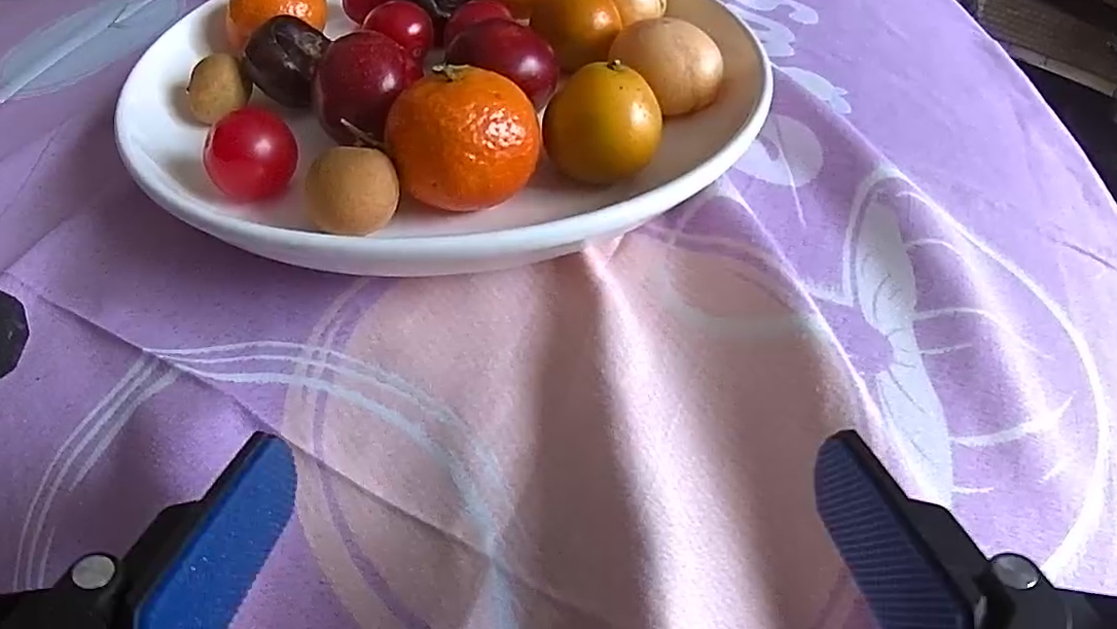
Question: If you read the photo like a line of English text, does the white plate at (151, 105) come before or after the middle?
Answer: Before

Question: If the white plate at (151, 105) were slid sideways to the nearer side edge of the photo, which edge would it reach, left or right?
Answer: Left

